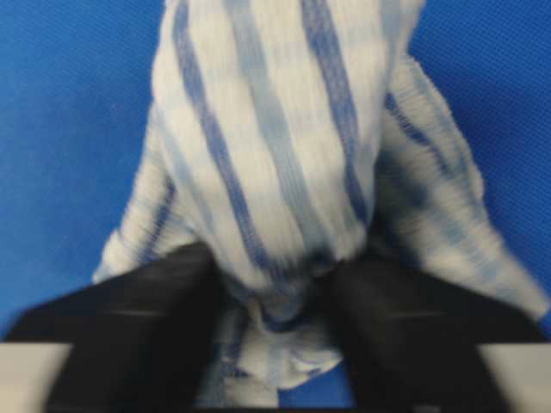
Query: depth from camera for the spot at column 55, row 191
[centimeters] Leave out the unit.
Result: 16.2
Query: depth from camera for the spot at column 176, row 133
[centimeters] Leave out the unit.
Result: 11.5
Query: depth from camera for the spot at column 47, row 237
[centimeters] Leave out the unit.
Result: 16.2
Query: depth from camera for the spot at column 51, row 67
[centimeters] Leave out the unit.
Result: 16.0
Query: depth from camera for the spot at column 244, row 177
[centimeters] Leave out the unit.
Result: 11.4
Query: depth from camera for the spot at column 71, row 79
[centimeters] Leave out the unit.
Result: 16.0
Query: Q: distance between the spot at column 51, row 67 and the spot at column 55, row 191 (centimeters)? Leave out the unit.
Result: 3.6
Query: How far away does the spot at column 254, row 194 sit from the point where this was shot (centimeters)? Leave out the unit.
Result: 11.5
